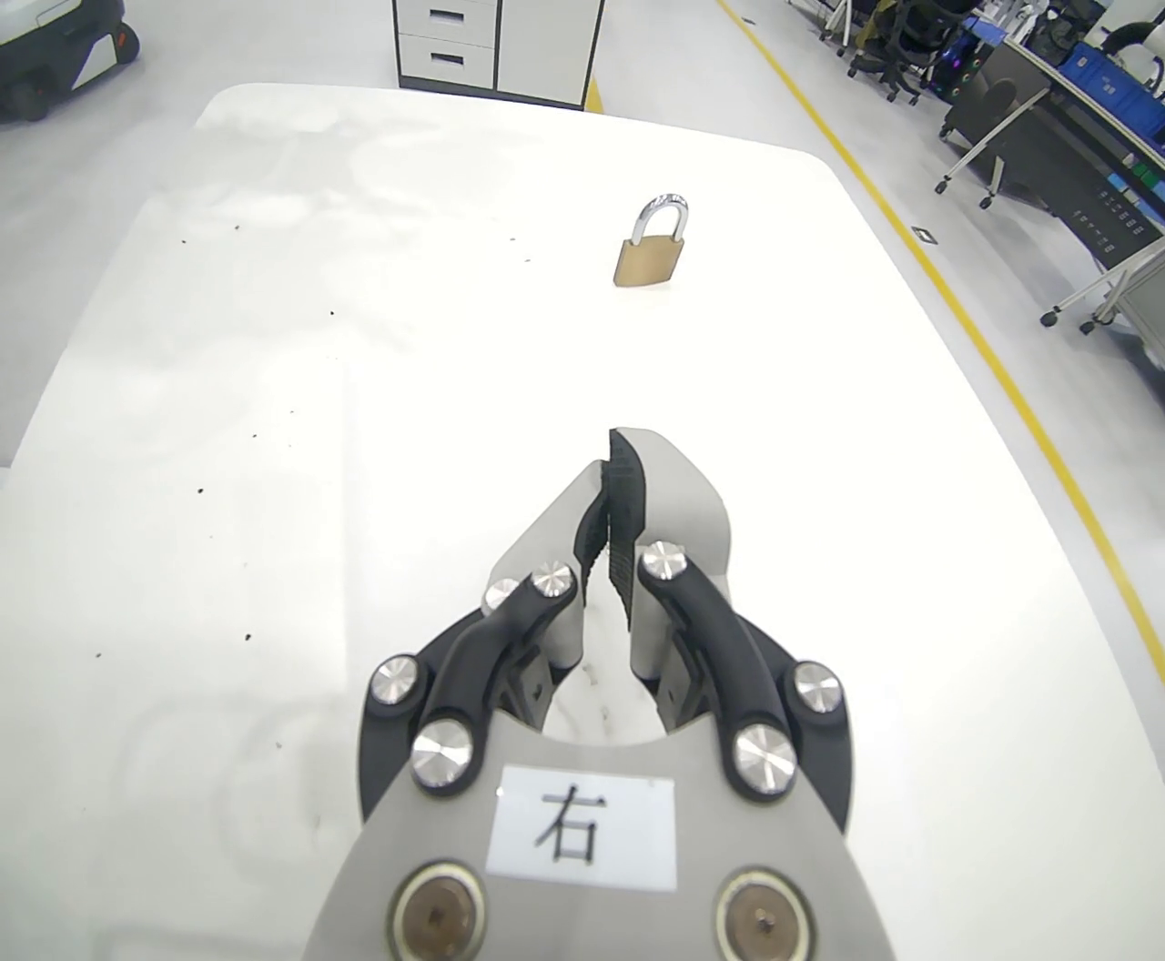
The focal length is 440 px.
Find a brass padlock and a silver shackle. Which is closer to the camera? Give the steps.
Brass padlock: pixel (644, 258), depth ≈ 29.7 cm
Silver shackle: pixel (661, 201), depth ≈ 26.5 cm
Comparison: 26.5 < 29.7
Answer: silver shackle
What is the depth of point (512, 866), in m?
0.05
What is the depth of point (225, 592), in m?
0.17
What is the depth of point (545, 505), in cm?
21.6
